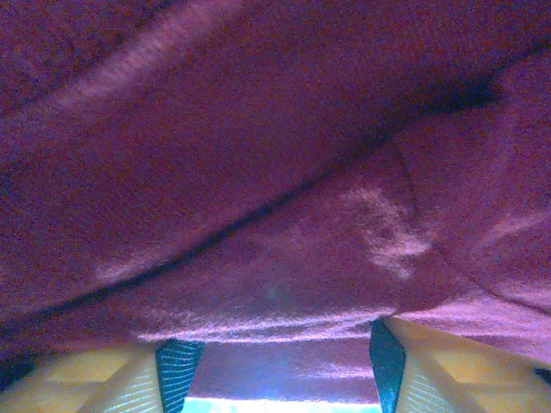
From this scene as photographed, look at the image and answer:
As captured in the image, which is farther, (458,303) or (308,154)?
(458,303)

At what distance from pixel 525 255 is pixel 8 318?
11.2 centimetres

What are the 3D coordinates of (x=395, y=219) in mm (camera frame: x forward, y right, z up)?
(66, 23, -3)

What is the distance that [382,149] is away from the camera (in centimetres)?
6.3

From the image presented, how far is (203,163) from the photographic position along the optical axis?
0.06 metres

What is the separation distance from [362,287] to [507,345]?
0.273ft

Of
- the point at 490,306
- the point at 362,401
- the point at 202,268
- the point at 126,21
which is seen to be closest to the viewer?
the point at 126,21

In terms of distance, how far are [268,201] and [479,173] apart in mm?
40

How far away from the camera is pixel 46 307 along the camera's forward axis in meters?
0.06

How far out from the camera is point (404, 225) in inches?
2.63

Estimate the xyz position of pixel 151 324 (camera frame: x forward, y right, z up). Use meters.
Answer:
(0.067, -0.025, -0.024)

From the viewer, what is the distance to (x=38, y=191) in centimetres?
5.6

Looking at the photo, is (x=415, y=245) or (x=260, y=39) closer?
(x=260, y=39)

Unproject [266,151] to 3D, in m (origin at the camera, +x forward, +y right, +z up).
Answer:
(0.060, -0.002, 0.010)

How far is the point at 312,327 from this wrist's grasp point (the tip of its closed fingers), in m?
0.01

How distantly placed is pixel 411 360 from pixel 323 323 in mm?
21

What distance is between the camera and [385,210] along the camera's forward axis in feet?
0.21

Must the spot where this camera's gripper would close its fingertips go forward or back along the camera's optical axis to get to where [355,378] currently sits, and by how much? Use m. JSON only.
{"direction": "forward", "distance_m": 0.024}

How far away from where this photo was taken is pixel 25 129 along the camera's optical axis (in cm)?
5.1

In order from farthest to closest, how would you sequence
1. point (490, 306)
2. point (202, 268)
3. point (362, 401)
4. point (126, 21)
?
point (362, 401) → point (490, 306) → point (202, 268) → point (126, 21)

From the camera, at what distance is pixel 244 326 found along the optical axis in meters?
0.07

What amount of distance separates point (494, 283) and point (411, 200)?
0.04m

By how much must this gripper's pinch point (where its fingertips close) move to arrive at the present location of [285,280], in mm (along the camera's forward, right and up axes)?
(-22, 1, 14)

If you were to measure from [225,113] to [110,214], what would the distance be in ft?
0.09

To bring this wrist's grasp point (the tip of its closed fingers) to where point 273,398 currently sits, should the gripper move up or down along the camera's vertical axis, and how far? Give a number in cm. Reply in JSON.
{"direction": "down", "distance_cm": 3.8}

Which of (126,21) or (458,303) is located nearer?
(126,21)

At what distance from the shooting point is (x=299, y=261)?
0.07 meters
